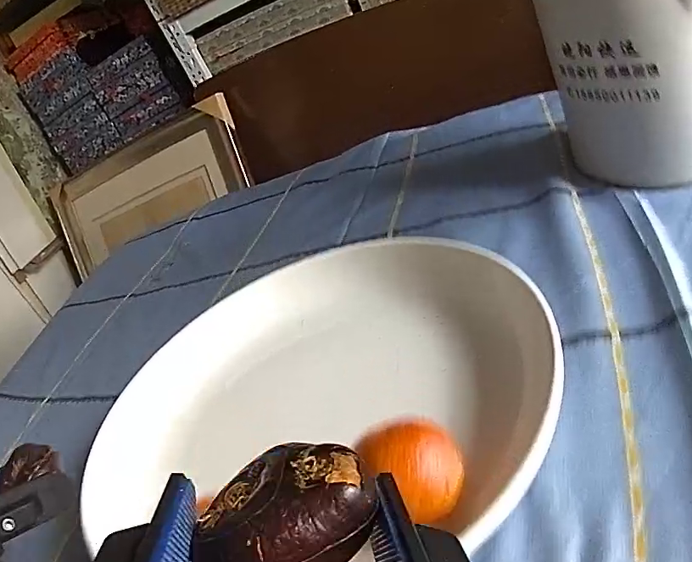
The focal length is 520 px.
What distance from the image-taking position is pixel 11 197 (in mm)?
1325

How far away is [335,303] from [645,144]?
0.256 metres

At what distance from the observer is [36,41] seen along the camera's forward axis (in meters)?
1.279

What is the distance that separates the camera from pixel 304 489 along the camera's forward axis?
0.347 feet

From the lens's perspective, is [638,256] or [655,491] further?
[638,256]

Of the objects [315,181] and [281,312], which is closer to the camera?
[281,312]

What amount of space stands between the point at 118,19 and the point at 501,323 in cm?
163.0

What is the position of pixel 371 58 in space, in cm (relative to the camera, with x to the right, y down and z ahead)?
(6.8, -50.5, 111.2)

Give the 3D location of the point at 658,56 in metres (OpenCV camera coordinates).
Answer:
(0.216, -0.160, 0.288)

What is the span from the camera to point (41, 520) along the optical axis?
0.536 ft

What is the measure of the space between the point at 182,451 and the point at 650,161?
0.378 m

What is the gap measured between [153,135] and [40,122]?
1.666 ft

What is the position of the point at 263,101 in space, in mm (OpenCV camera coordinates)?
(-190, -442, 1212)

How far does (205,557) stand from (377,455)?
86mm

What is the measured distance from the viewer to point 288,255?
47.6cm

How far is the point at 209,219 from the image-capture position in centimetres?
65.8

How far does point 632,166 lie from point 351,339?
0.248 metres

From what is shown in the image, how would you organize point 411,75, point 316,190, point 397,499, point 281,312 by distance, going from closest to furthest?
point 397,499 < point 281,312 < point 316,190 < point 411,75

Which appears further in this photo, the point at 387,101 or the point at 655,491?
the point at 387,101

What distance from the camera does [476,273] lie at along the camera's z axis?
0.929ft

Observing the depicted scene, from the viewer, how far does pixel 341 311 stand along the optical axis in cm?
34.0

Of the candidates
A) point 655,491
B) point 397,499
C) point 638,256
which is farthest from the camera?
point 638,256

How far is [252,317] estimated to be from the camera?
0.353m
